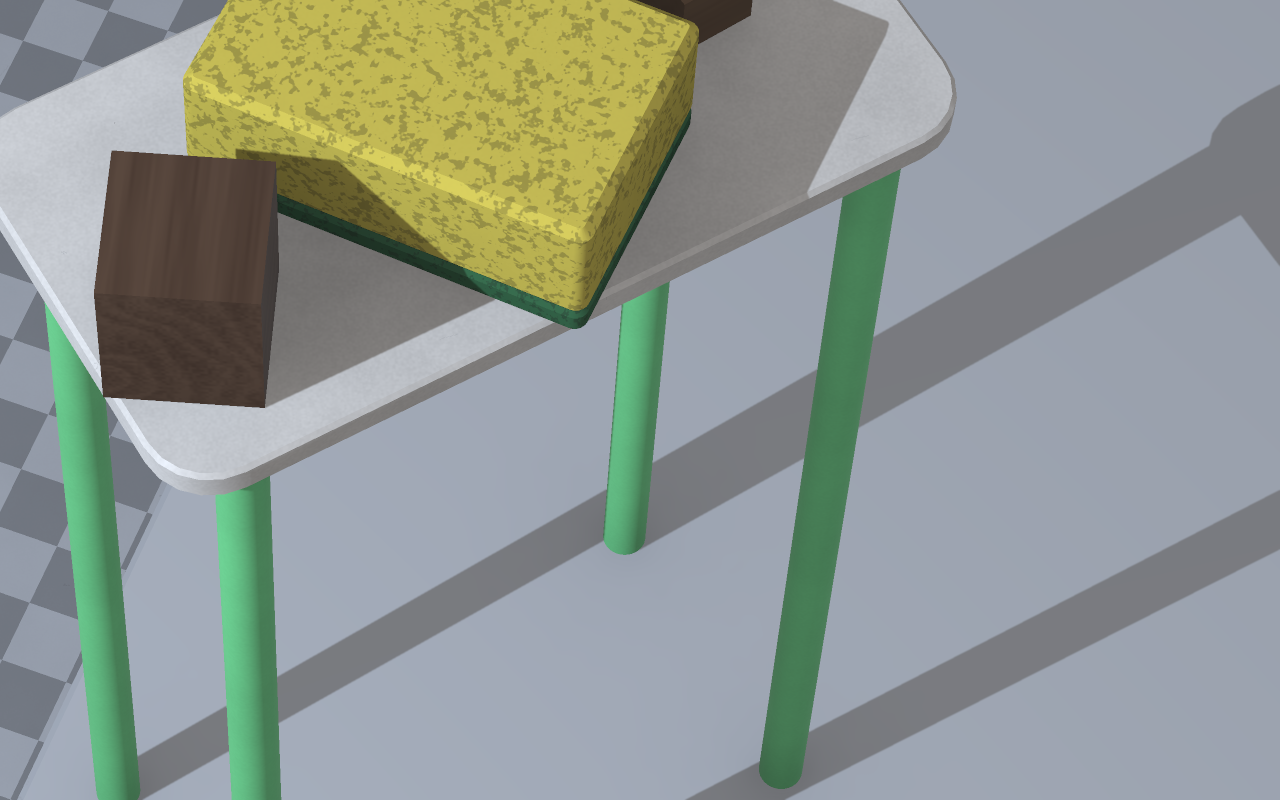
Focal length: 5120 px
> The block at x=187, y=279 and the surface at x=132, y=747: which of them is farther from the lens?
The surface at x=132, y=747.
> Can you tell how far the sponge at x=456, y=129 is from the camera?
About 39.2in.
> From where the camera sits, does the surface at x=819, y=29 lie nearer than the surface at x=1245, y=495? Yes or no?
Yes.
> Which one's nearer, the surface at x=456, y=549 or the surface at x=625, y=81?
The surface at x=625, y=81.
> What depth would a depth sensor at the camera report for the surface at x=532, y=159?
About 39.1in.
